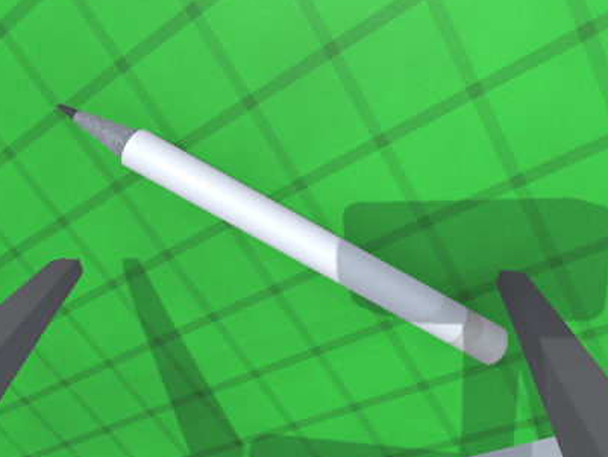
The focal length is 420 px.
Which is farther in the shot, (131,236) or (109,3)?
(131,236)

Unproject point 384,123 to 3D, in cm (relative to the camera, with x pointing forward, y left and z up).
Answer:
(10.1, -2.0, 2.6)

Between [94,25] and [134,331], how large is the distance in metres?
0.095

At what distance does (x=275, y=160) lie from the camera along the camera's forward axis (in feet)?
0.367

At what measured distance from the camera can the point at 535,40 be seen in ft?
0.284

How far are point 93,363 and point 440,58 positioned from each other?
0.153 metres

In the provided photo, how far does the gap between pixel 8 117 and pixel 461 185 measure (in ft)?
0.419

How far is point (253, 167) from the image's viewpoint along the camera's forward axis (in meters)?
0.114

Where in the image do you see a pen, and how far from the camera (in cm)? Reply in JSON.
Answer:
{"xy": [297, 237], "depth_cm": 10.8}

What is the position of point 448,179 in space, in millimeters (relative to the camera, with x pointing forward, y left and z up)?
(103, -36, 12)

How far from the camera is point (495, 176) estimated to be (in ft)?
0.329

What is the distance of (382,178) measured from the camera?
10.7 centimetres

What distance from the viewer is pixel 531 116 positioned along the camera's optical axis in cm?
9.3

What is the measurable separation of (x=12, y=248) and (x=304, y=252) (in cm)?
10.2

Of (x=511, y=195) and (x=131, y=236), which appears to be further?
(x=131, y=236)

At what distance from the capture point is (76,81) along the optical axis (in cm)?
11.6

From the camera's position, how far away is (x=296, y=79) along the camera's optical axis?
0.335 ft
